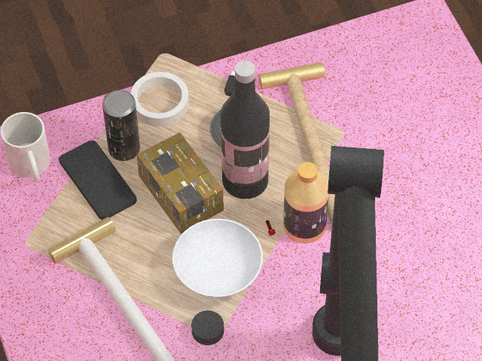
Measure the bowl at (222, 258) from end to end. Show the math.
Real size ≈ 14.0 cm
Edge pixels: (172, 258), (262, 258)
Size in the image = 262 - 172 = 90 px
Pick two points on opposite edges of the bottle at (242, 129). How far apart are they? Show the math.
Real size ≈ 7.4 cm
Edge pixels: (221, 129), (269, 129)
Size in the image = 269 - 221 = 48 px
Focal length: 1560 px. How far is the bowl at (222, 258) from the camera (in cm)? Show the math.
Depth = focal length × real size / size in the image = 1560 × 14.0 / 90 = 242.7 cm
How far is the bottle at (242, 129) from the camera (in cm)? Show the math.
Depth = focal length × real size / size in the image = 1560 × 7.4 / 48 = 240.5 cm
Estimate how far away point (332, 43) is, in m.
2.72
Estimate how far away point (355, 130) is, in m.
2.62
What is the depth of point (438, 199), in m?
2.54
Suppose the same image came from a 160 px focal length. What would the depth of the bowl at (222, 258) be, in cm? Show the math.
Depth = focal length × real size / size in the image = 160 × 14.0 / 90 = 24.9 cm
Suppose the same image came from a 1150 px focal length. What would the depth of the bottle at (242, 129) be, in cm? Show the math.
Depth = focal length × real size / size in the image = 1150 × 7.4 / 48 = 177.3 cm
